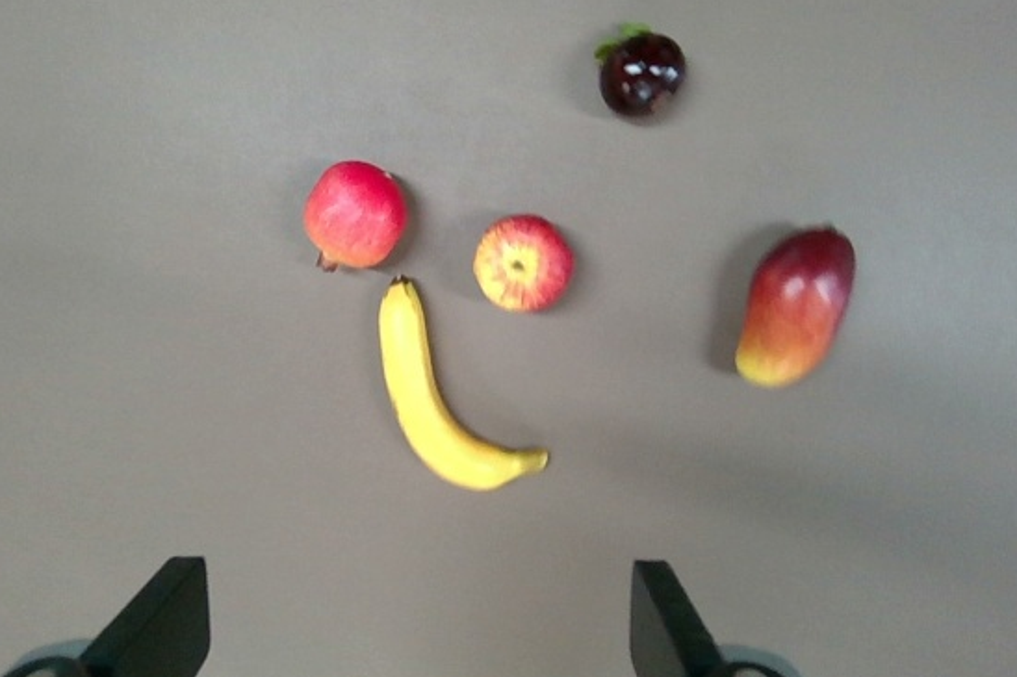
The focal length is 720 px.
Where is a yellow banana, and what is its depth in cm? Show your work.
Pixel: (431, 403)
Opposite edges: (379, 323), (505, 483)
Size in the image = √((505 - 379)² + (483 - 323)²) = 204 px
True size ≈ 16.3 cm
Distance from the camera = focal length · true size / size in the image = 720 · 16.3 / 204 = 57.5 cm
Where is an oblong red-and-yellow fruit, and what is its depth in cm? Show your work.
Pixel: (797, 306)
Opposite edges: (773, 386), (818, 227)
Size in the image = √((818 - 773)² + (386 - 227)²) = 165 px
True size ≈ 11.8 cm
Distance from the camera = focal length · true size / size in the image = 720 · 11.8 / 165 = 51.5 cm
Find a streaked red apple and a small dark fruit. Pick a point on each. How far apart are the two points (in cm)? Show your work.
Streaked red apple: at (524, 264), depth ≈ 51.5 cm
Small dark fruit: at (641, 73), depth ≈ 50.0 cm
Difference in the image plane ≈ 15.5 cm
Depth difference = 51.5 - 50.0 = 1.5 cm
Total distance = √(difference in the image plane² + depth difference²) = √(15.5² + 1.5²) = 15.6 cm
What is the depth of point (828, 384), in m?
0.561
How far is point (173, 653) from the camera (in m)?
0.134
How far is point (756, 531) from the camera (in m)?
0.583
